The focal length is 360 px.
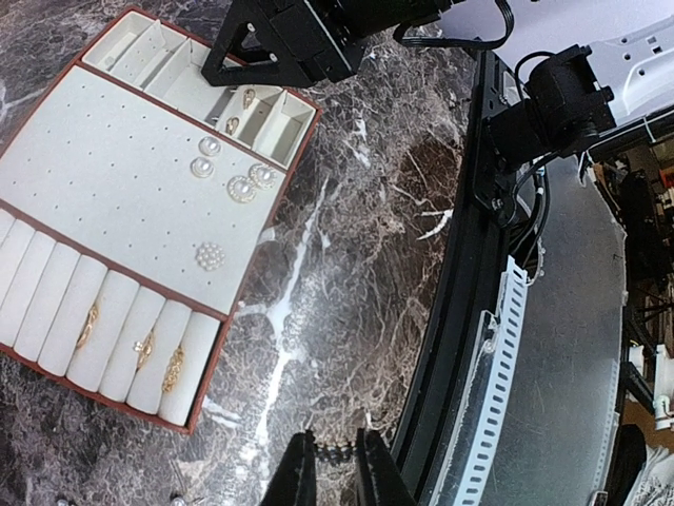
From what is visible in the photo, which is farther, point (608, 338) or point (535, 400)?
point (608, 338)

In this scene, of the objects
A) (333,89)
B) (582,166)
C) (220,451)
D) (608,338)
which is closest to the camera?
(220,451)

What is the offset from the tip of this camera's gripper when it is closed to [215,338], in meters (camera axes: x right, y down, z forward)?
(-0.058, -0.013, 0.076)

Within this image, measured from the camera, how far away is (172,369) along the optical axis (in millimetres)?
153

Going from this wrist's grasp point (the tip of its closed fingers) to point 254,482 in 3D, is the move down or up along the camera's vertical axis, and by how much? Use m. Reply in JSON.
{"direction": "down", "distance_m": 0.078}

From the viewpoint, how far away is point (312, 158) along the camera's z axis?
24.6cm

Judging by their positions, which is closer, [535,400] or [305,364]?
[305,364]

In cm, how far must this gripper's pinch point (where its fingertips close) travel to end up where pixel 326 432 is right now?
12.8

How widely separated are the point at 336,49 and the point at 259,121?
90 millimetres

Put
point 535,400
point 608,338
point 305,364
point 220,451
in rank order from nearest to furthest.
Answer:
point 220,451 < point 305,364 < point 535,400 < point 608,338

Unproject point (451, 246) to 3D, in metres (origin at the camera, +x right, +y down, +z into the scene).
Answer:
(0.105, -0.007, 0.298)

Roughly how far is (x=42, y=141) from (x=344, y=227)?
0.641 feet

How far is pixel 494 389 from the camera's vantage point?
286mm

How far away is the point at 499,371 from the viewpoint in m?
0.294

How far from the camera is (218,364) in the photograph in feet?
0.611

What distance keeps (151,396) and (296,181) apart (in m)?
0.158

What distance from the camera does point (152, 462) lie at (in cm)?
15.4

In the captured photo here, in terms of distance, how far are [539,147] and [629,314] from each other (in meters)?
0.475

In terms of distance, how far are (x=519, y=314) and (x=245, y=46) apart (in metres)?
0.347

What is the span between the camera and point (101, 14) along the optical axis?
0.609 ft

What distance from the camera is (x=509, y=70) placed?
0.474 metres

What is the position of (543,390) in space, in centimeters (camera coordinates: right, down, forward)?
(23.8, 15.0, 33.1)

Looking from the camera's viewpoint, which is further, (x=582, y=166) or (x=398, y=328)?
(x=582, y=166)

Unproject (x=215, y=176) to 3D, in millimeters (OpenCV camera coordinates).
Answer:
(-60, -42, 184)

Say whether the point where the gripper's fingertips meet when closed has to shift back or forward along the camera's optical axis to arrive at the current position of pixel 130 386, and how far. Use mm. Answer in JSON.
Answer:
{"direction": "forward", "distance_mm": 49}

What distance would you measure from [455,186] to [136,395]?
0.302 meters

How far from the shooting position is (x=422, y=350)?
258 mm
